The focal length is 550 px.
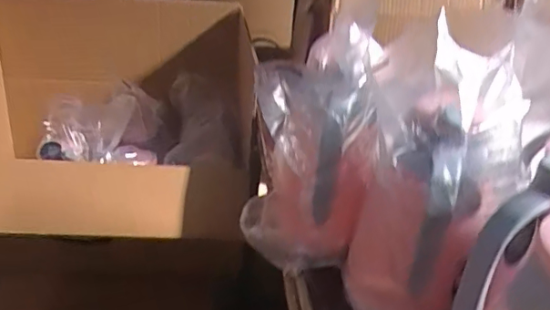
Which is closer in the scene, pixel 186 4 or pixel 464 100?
pixel 464 100

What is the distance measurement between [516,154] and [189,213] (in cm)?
85.0

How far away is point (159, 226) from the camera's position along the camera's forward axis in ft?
4.06

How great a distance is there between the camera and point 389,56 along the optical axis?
1.855 feet

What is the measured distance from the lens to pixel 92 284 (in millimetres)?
1299

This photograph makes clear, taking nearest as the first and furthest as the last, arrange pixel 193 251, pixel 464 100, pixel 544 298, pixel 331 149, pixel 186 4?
pixel 544 298 < pixel 464 100 < pixel 331 149 < pixel 193 251 < pixel 186 4

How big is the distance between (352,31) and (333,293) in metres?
0.30

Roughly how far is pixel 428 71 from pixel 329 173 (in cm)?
14.7

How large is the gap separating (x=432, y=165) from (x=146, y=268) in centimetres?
92.0

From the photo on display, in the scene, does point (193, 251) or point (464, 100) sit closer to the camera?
point (464, 100)

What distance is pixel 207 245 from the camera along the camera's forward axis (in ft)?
3.92

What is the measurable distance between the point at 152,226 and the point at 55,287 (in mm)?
306

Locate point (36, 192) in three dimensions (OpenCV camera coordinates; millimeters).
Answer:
(-538, 85, 1238)

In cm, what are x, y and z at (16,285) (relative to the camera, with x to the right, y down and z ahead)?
(-63.1, 31.9, 133.8)

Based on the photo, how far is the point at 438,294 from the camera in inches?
20.92

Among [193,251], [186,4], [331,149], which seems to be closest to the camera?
[331,149]

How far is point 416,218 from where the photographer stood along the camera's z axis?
501 millimetres

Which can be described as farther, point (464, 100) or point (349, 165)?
point (349, 165)

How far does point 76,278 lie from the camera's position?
129.4 cm

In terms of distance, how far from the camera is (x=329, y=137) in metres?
0.59

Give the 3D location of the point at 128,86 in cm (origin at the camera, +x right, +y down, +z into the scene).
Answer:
(-38.4, -18.1, 143.9)

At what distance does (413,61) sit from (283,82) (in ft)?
0.44

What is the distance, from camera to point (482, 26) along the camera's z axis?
1024mm
